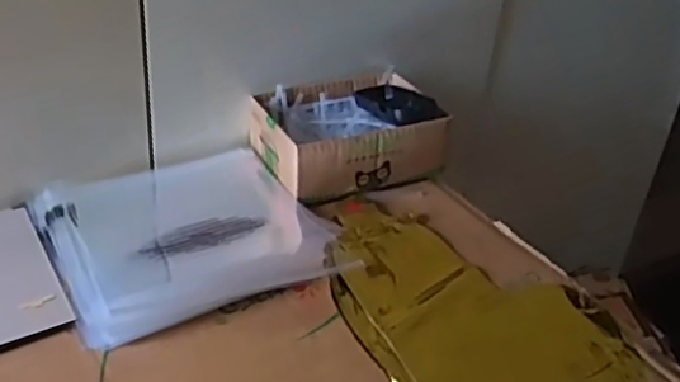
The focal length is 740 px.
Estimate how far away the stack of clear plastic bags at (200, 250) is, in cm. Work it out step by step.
Edges: (75, 313), (335, 224)
Physical size ≈ 25.7 cm
Apparent size = √((335 - 75)² + (313 - 224)²) = 275 px
Depth = focal length · physical size / apparent size = 740 · 25.7 / 275 = 69.2 cm
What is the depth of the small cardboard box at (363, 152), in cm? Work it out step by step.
Edges: (257, 155), (450, 116)
Physical size ≈ 21.3 cm
Apparent size = √((450 - 257)² + (155 - 116)²) = 197 px
Depth = focal length · physical size / apparent size = 740 · 21.3 / 197 = 80.0 cm
